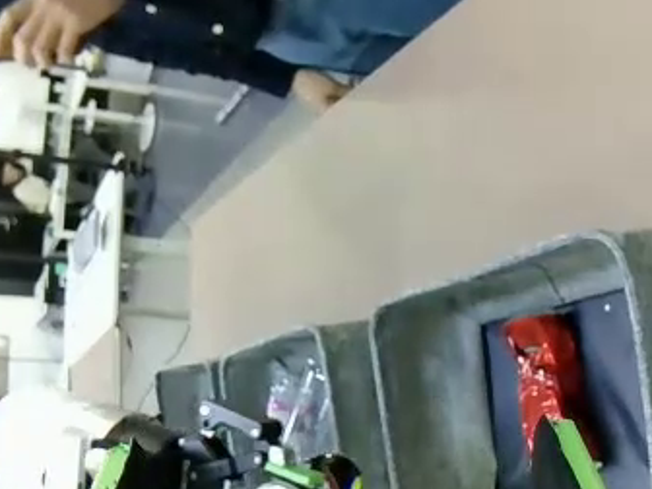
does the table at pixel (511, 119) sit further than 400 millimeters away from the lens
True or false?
True.
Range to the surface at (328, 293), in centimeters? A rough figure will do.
Roughly 91 centimeters.
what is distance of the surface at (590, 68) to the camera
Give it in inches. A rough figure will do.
Roughly 21 inches.
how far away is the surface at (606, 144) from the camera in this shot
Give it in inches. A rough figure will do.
Roughly 21 inches.
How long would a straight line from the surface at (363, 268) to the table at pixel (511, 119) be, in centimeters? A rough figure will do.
Roughly 29 centimeters.
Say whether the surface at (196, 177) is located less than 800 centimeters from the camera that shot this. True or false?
True.
